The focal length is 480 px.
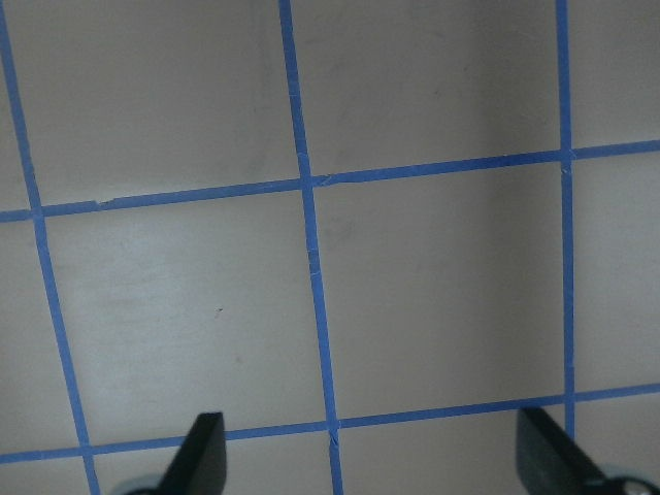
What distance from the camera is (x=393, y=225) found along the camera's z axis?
447 mm

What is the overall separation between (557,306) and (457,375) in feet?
0.385

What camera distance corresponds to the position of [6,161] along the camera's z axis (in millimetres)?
428

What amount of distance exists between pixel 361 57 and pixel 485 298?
0.251m

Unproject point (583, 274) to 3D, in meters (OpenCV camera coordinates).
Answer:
(0.240, 0.026, 0.459)

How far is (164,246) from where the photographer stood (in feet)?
1.460

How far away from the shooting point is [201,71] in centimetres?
41.9

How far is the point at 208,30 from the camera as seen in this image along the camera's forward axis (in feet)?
1.357

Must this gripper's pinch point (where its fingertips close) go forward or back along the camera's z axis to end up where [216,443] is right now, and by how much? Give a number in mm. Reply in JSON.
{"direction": "back", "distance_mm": 26}

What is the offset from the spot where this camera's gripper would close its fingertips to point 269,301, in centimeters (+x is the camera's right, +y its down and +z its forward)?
(-7.1, -0.6, 29.6)

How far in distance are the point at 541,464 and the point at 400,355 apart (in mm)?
344

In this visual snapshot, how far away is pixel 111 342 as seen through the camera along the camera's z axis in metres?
0.460

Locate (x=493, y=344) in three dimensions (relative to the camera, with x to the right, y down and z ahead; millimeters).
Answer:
(158, 95, 469)

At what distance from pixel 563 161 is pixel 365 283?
0.700ft

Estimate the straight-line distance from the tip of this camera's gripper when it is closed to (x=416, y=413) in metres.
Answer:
0.345

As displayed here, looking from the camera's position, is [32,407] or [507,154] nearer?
[507,154]

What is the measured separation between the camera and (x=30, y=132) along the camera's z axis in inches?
16.70

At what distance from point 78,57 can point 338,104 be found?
0.752ft

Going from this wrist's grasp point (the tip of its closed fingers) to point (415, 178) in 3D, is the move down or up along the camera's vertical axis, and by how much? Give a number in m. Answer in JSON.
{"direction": "up", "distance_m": 0.121}

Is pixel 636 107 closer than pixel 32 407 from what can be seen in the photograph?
Yes

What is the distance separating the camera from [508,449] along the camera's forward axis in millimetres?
488

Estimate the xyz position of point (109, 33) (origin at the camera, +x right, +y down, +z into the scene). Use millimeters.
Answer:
(-192, -185, 412)

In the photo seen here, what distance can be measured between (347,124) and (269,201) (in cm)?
9.9

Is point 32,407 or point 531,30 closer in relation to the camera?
point 531,30

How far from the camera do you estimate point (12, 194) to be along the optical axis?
433 mm
